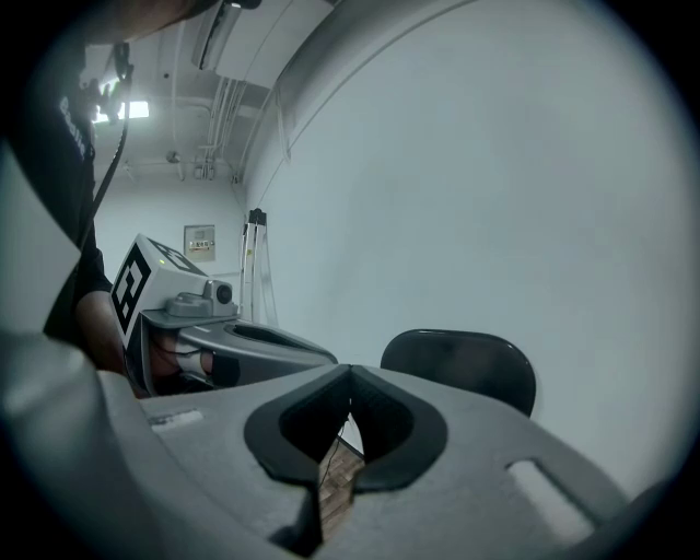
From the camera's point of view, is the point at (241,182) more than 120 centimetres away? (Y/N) Y
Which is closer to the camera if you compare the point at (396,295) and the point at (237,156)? the point at (396,295)
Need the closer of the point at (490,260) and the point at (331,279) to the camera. the point at (490,260)
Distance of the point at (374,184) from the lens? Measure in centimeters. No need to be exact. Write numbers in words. fifty-one centimetres
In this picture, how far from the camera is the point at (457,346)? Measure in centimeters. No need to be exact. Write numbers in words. thirty-five centimetres
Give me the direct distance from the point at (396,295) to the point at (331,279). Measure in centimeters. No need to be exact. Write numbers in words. thirty-three centimetres
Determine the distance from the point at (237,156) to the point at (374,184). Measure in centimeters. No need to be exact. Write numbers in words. two hundred forty-one centimetres
